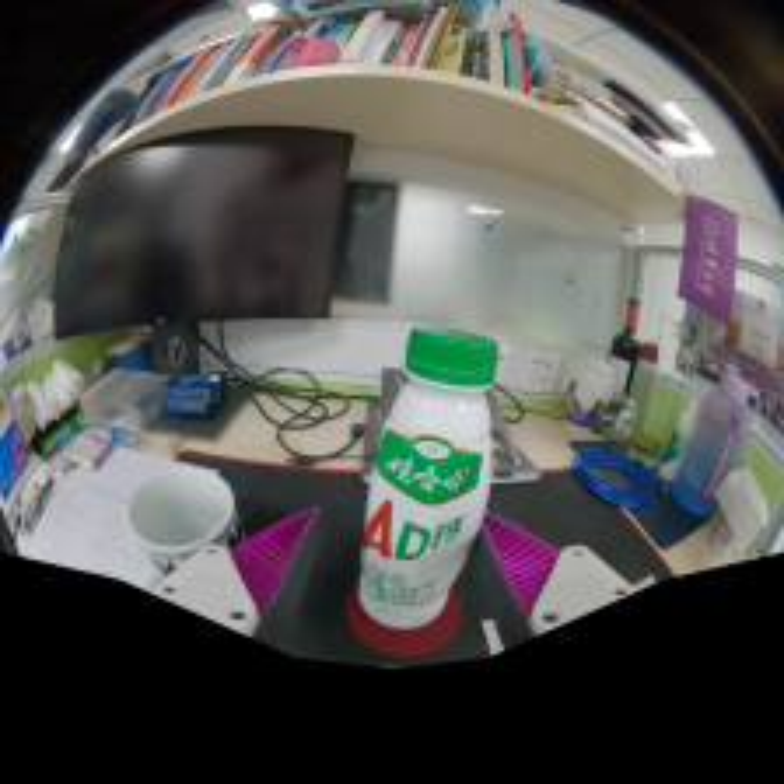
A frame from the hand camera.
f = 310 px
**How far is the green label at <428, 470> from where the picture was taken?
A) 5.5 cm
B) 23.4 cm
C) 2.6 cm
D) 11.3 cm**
D

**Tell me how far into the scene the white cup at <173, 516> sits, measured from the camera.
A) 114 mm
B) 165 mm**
B

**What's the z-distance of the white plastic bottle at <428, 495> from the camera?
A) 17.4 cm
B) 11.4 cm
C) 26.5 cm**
B

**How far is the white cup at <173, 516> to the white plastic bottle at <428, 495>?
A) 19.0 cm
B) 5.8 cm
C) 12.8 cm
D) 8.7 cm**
A

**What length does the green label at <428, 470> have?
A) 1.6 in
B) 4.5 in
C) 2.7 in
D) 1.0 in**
A

